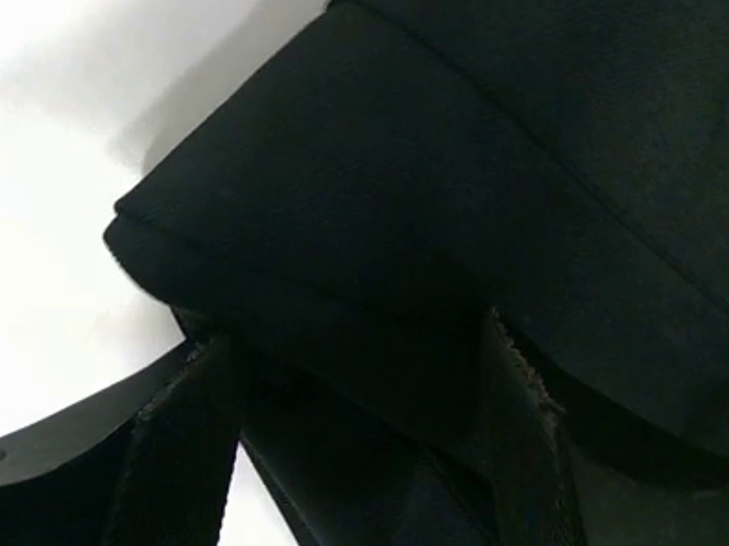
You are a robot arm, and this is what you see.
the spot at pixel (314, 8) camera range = 12.9 centimeters.
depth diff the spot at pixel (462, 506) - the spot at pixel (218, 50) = 2.8 centimeters.
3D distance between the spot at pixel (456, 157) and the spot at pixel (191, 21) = 5.4 centimeters.
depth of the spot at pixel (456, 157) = 13.4 centimeters.
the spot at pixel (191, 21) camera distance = 12.8 centimeters.
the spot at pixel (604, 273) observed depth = 14.5 centimeters.
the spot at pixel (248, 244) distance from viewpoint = 13.1 centimeters.
